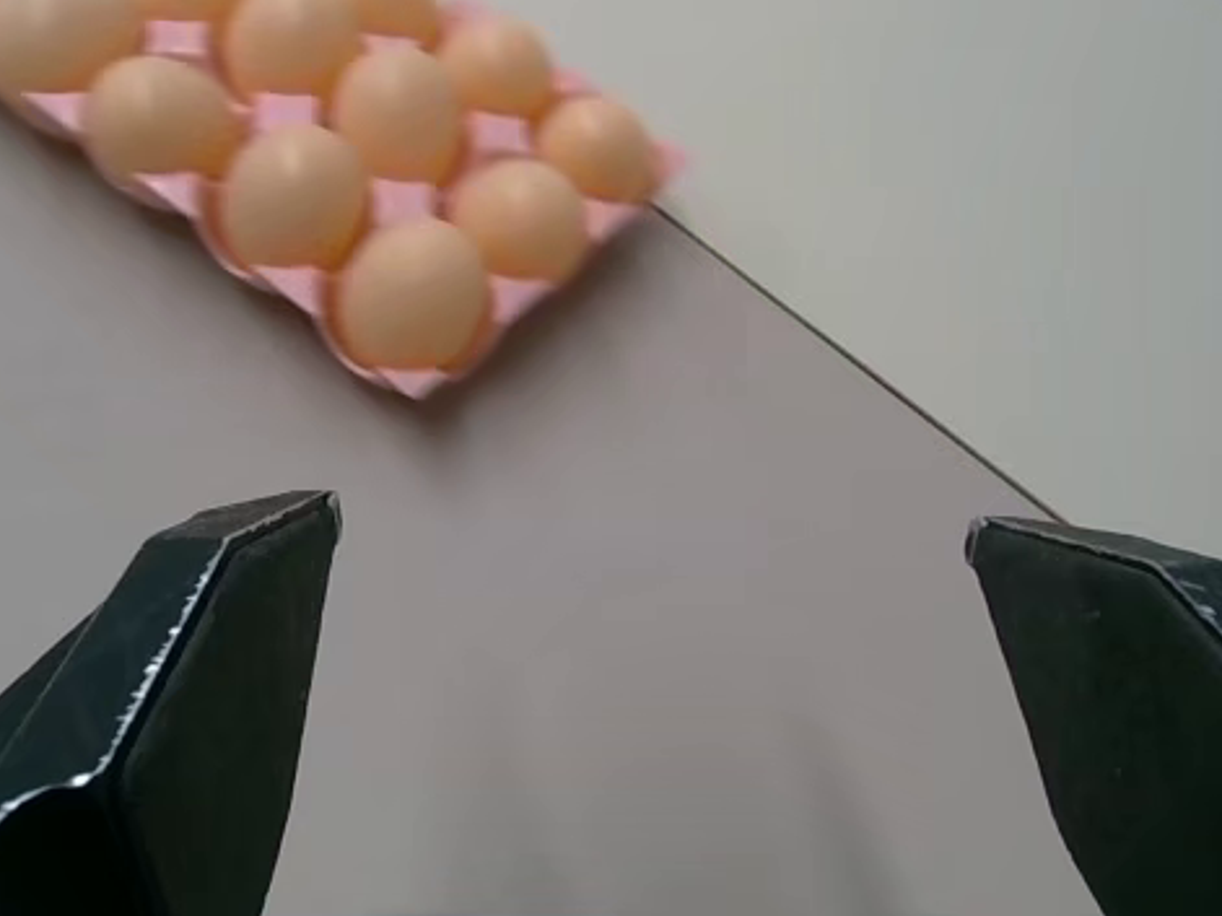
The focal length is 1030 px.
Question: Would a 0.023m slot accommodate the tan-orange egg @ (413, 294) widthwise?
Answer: no

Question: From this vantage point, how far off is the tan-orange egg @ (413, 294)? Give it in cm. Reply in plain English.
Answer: Along the camera's viewing axis, the tan-orange egg @ (413, 294) is 27.1cm out.

